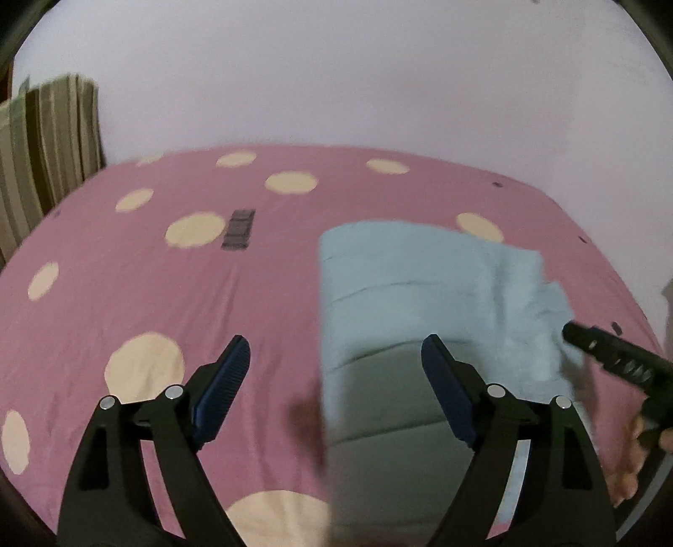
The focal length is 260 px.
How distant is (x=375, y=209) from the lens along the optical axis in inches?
17.73

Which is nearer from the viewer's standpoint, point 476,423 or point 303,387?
point 476,423

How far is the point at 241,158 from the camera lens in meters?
0.59

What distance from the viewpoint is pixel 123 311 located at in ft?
0.79

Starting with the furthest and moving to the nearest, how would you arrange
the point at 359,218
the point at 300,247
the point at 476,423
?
1. the point at 359,218
2. the point at 300,247
3. the point at 476,423

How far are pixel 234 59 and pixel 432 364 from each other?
785 millimetres

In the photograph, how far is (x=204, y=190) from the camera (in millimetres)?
467

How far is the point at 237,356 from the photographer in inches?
3.84

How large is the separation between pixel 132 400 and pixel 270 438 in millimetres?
144

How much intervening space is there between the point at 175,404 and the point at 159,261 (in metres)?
0.33

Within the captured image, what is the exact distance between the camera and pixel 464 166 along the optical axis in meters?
0.69

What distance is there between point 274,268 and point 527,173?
947 millimetres

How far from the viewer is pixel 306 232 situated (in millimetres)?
388

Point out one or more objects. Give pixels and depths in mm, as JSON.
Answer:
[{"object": "pink spotted sheet", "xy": [126, 294], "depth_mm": 261}]

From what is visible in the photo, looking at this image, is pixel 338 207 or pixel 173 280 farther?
pixel 338 207

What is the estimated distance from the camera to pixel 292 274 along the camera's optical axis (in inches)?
12.80

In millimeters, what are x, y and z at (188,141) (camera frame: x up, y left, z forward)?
(395, 450, 629)

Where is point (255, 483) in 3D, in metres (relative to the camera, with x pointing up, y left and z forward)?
(-0.168, 0.061, 0.142)
